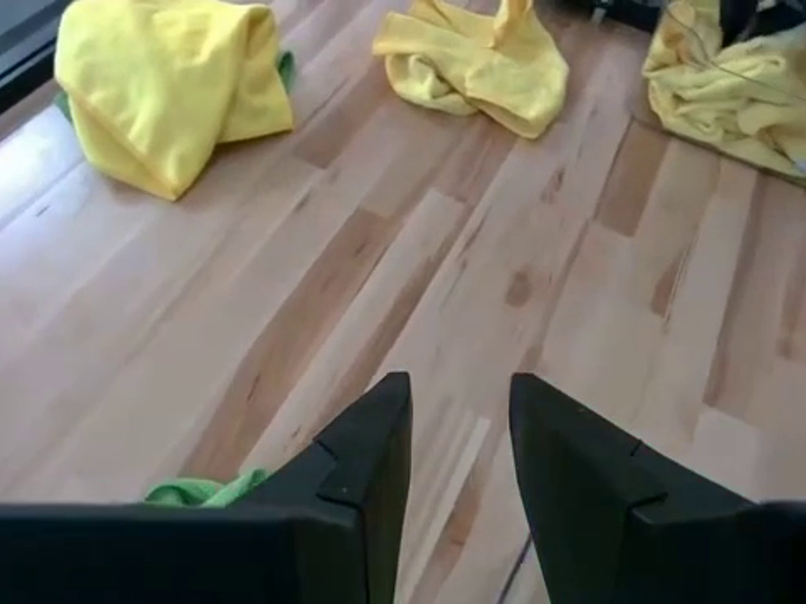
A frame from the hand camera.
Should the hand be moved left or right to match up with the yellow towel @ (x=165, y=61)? left
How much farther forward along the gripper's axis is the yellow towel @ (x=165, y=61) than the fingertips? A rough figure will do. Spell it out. fifteen inches
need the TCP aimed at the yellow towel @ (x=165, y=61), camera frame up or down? up
